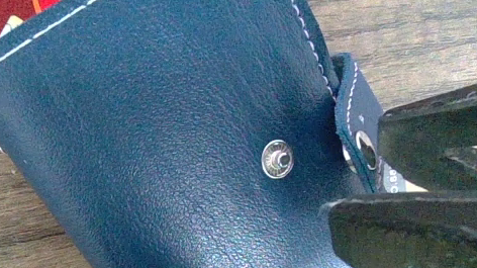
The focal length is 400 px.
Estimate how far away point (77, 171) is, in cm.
8.1
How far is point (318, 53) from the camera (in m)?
0.09
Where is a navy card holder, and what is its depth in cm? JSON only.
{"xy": [168, 119], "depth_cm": 8.4}
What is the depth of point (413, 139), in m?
0.09
